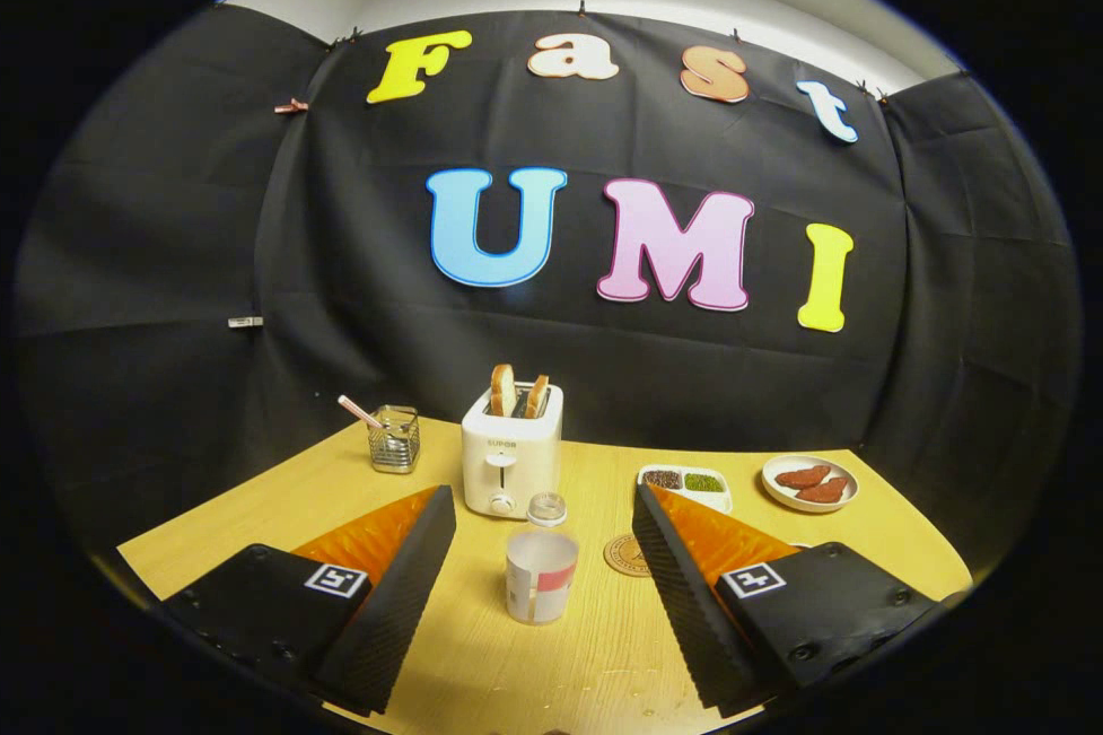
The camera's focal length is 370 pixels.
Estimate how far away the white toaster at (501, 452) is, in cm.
45.8
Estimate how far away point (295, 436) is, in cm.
79.7
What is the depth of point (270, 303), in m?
0.773
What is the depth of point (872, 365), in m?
0.766
